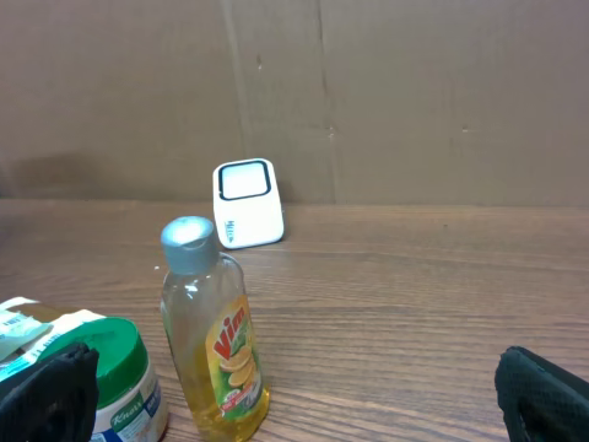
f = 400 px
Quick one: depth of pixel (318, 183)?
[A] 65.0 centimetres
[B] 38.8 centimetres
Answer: [A]
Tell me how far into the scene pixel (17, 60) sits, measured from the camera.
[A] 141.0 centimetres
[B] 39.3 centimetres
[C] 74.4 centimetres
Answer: [C]
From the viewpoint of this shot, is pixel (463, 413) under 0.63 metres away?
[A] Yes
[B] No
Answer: [A]
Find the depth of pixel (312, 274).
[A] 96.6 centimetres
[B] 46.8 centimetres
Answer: [B]
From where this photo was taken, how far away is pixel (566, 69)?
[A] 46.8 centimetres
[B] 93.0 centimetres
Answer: [A]
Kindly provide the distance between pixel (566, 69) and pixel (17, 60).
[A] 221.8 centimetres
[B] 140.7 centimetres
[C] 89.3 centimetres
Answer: [C]
